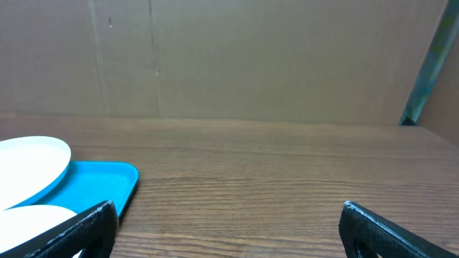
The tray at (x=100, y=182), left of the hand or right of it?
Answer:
left
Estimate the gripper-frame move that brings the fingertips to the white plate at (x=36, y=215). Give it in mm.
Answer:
243 millimetres left / 151 millimetres down / 147 millimetres forward
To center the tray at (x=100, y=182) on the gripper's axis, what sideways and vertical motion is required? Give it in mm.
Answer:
210 millimetres left / 168 millimetres down
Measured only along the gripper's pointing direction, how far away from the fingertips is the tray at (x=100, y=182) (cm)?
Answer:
23.6 centimetres
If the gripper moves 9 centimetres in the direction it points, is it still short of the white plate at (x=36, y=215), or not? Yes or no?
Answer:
yes
